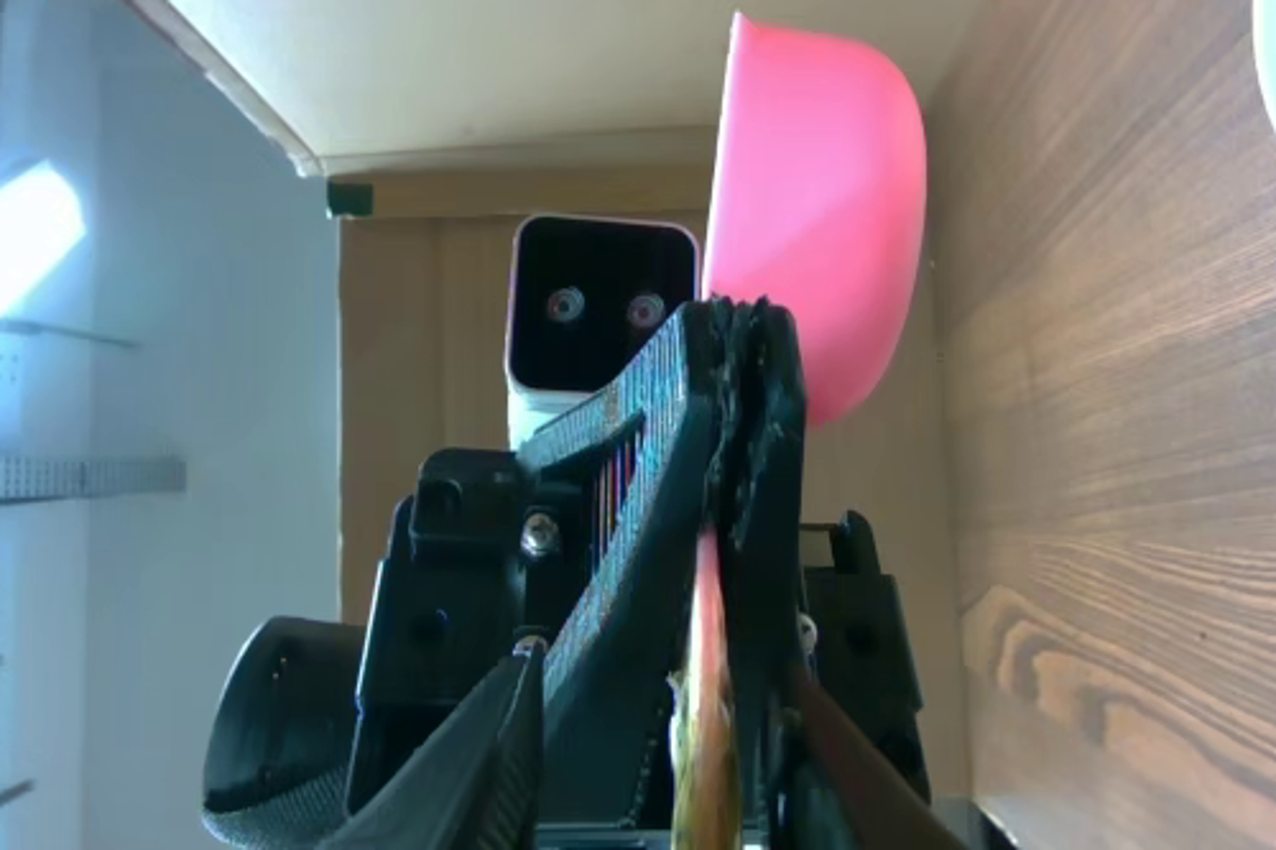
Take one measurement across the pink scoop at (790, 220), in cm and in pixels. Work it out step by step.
Physical size ≈ 3.2 cm
Endpoints: (710, 212), (921, 235)
Apparent size = sqrt((921 - 710)^2 + (235 - 212)^2) = 212 px
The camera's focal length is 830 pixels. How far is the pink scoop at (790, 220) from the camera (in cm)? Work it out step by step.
Depth = focal length * physical size / apparent size = 830 * 3.2 / 212 = 12.5 cm
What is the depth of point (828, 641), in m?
0.165
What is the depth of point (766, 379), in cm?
9.1
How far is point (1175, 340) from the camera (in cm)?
48.7
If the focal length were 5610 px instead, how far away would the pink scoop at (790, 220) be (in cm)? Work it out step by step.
Depth = focal length * physical size / apparent size = 5610 * 3.2 / 212 = 84.7 cm
